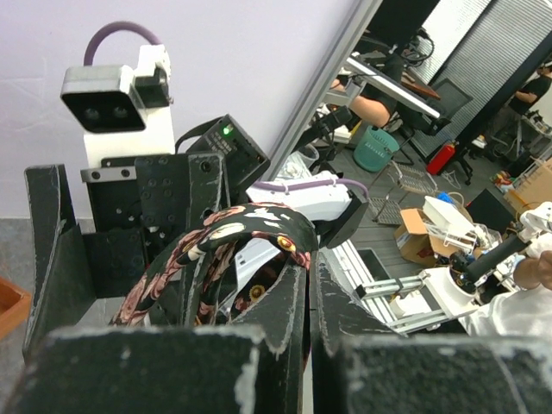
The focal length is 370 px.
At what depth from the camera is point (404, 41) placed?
811 mm

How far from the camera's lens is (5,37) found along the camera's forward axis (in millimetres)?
521

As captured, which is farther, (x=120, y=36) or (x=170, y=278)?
(x=120, y=36)

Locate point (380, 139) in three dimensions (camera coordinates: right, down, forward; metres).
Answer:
(0.799, -0.514, 2.770)

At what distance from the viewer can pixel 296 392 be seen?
62mm

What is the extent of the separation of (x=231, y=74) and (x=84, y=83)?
46.1 cm

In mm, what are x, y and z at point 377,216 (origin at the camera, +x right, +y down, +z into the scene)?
(679, 67, 2435)

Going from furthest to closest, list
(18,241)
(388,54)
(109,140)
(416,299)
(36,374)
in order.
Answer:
(416,299)
(388,54)
(18,241)
(109,140)
(36,374)

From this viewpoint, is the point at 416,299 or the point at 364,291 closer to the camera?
the point at 364,291

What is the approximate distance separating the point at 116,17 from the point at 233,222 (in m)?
0.527

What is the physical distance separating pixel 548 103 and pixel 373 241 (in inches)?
111.92

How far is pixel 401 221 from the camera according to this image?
2446 millimetres

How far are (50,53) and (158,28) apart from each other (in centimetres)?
15.0

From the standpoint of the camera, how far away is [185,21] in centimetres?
57.9

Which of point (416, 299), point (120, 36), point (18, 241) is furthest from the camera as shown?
point (416, 299)

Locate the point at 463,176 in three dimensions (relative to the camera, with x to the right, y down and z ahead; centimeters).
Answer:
(182.1, -29.7, 344.8)

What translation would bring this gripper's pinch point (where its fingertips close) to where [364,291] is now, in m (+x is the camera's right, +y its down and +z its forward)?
(0.202, 0.187, 0.737)

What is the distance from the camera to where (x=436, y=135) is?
3.466 m

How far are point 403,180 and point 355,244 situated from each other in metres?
0.775

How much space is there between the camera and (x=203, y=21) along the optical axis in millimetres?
588

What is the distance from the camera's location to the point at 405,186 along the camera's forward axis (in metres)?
2.561

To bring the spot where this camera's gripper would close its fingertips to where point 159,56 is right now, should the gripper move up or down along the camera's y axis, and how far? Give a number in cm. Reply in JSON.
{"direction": "up", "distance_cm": 12.3}

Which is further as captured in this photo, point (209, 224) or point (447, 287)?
point (447, 287)

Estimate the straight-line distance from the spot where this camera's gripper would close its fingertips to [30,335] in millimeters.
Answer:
165

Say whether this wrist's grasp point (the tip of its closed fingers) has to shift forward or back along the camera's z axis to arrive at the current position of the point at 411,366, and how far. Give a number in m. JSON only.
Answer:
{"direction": "back", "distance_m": 0.118}

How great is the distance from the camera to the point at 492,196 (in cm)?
261.9

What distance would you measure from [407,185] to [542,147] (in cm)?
218.8
